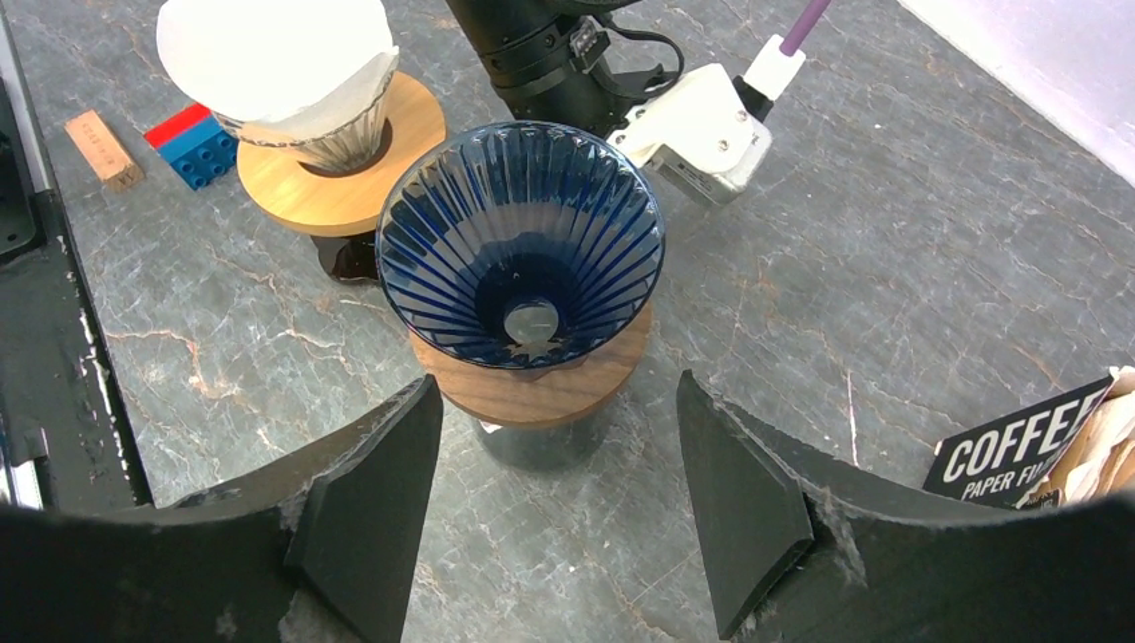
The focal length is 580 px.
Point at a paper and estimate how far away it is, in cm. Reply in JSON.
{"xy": [285, 63], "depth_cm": 25.3}
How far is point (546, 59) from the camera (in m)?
0.28
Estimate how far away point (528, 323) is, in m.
0.26
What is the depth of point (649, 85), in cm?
30.4
